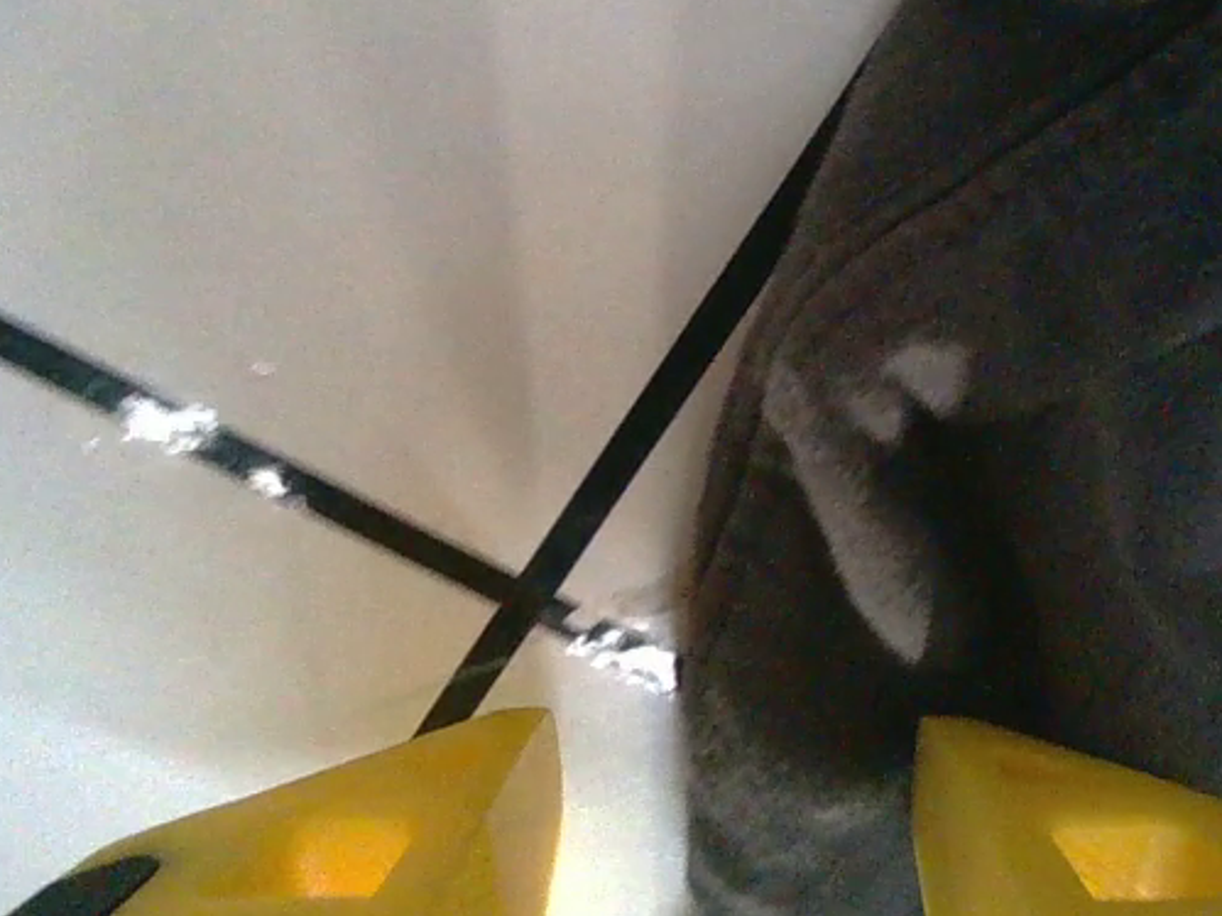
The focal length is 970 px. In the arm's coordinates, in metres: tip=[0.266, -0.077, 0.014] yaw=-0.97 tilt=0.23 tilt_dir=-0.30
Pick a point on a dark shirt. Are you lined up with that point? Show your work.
Dark shirt: at (1169, 304)
Spot straight below the gripper: (737, 760)
Error right in the image ≈ 0.030 m
Error up in the image ≈ 0.046 m
Image right, in the arm's axes = (cos(yaw), sin(yaw)) = (cos(-0.97), sin(-0.97)) = (0.565, -0.825)
Image up, in the arm's axes = (-sin(yaw), cos(yaw)) = (0.825, 0.565)
Move = error right × image right + error up × image up = 0.030 × (0.565, -0.825) + 0.046 × (0.825, 0.565) = (0.055, 0.001) m
Goal = tip + move = (0.266, -0.077) + (0.055, 0.001) = (0.321, -0.076) m
Distance to move = √(0.055² + 0.001²) = 0.055 m
Lined up (within 0.02 m)? 0.055 ≥ 0.02, so no
